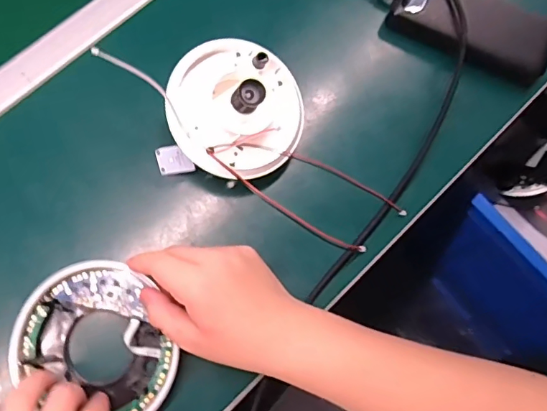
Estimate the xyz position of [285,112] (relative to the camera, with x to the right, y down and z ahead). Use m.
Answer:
(0.009, -0.085, 0.435)

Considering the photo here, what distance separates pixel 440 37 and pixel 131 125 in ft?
1.018

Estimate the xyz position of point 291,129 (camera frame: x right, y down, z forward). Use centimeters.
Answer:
(1.4, -6.9, 43.4)

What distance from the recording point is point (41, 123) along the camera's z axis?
44.1 centimetres

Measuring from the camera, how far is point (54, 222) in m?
0.421

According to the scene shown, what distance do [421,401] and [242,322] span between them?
15.1 centimetres

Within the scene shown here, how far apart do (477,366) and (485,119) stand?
9.05 inches

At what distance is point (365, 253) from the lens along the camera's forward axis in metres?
0.445

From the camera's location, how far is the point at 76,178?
1.412ft

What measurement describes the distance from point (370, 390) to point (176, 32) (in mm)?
389

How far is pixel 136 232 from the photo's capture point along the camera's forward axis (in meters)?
0.433

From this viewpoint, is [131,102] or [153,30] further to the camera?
[153,30]

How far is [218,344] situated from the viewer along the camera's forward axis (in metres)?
0.363

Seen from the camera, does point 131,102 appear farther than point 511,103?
No

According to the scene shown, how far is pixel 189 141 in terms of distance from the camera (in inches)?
15.96

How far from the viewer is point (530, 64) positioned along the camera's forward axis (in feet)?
1.582

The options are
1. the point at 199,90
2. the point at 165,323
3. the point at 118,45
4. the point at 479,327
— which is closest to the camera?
the point at 165,323

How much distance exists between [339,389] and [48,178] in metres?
0.312

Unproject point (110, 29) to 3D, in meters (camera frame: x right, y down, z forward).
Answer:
(-0.171, -0.184, 0.471)

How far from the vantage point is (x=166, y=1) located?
0.501m

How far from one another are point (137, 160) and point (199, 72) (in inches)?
4.00

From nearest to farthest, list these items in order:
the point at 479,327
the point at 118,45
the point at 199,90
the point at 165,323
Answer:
the point at 165,323 → the point at 199,90 → the point at 118,45 → the point at 479,327

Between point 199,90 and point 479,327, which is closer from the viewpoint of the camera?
point 199,90
